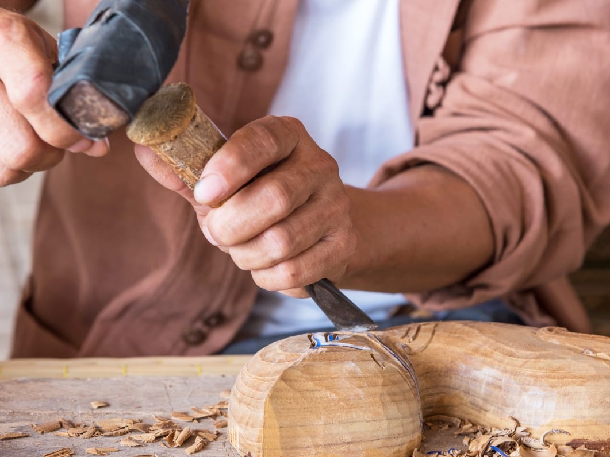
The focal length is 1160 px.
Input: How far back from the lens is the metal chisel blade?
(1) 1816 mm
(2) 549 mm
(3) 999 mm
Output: 2
